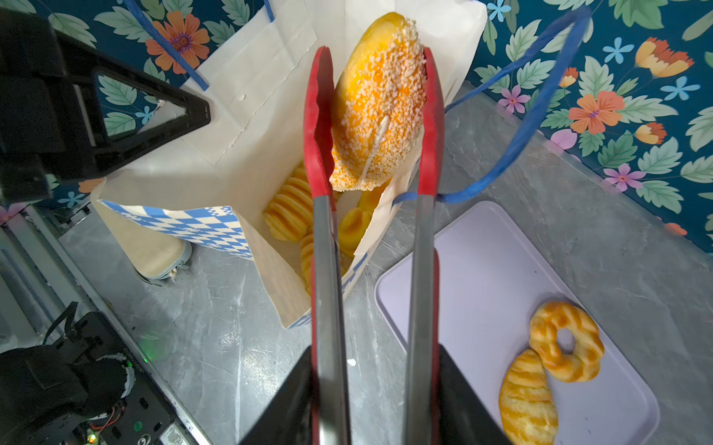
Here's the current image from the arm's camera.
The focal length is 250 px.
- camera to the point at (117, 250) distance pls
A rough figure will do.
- Around 41 cm.
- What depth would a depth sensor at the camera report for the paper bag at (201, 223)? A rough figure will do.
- 16 cm.
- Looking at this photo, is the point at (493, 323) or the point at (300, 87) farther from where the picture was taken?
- Looks like the point at (493, 323).
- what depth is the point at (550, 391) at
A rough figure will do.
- It's roughly 34 cm from the lens.
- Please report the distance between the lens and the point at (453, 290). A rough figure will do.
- Depth: 40 cm.
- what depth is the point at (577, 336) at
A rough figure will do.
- Around 38 cm.
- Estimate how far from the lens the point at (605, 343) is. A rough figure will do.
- About 39 cm from the camera.
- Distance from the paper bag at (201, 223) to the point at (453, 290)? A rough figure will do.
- ~36 cm
